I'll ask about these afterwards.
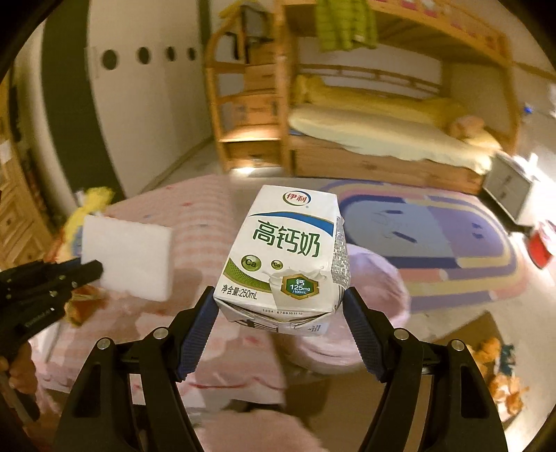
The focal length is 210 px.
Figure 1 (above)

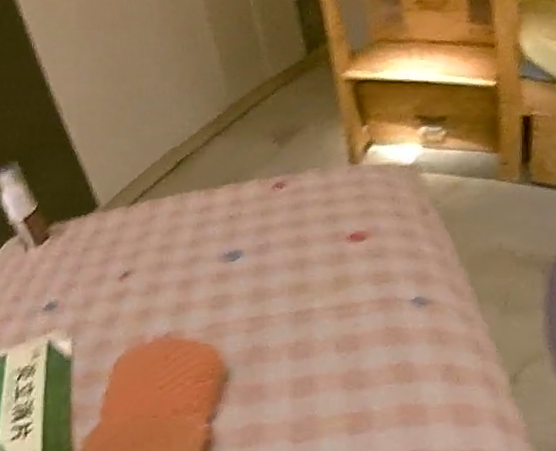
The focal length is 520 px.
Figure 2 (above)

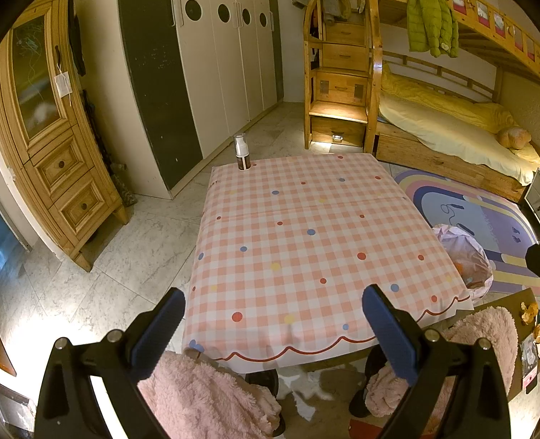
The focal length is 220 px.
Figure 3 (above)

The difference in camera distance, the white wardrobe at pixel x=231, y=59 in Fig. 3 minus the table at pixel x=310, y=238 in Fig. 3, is 98.8 cm.
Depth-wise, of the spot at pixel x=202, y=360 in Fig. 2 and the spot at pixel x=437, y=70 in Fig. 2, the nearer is the spot at pixel x=202, y=360 in Fig. 2.
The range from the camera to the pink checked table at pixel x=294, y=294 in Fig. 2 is 35.6 cm.
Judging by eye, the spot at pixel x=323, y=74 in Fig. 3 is 140.1 cm from the camera.
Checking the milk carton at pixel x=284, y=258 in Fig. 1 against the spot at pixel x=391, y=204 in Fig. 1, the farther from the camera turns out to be the spot at pixel x=391, y=204 in Fig. 1.
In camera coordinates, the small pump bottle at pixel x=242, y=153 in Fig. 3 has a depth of 52.5 cm.
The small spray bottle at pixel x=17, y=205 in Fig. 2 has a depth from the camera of 49.0 cm.
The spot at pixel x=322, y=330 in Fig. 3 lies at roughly 25.3 cm from the camera.
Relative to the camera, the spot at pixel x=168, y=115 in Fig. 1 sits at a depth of 144.5 cm.
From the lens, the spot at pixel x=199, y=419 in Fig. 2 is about 26.0 cm away.
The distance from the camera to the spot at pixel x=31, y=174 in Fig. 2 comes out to 123.2 cm.
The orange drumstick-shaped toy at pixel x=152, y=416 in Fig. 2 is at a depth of 26.1 cm.
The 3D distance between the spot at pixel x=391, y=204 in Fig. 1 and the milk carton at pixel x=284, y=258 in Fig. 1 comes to 115.1 cm.
